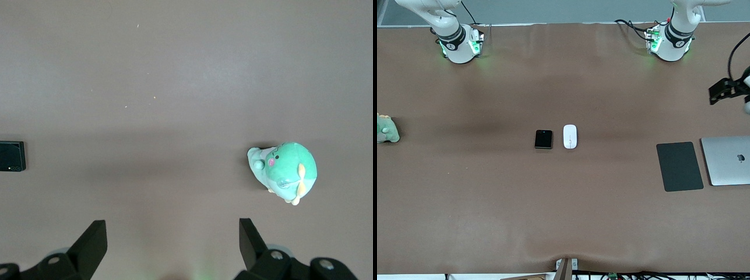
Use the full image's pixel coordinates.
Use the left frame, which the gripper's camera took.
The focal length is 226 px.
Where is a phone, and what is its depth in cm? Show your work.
Location: (12, 155)
Opposite edges: (13, 141), (13, 171)
Apparent span = 171 - 141 = 30 px
Actual span ≈ 8.5 cm
Distance = focal length · actual span / apparent span = 226 · 8.5 / 30 = 64.0 cm
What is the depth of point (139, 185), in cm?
64.1
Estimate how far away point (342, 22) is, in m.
0.563
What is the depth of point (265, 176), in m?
0.517
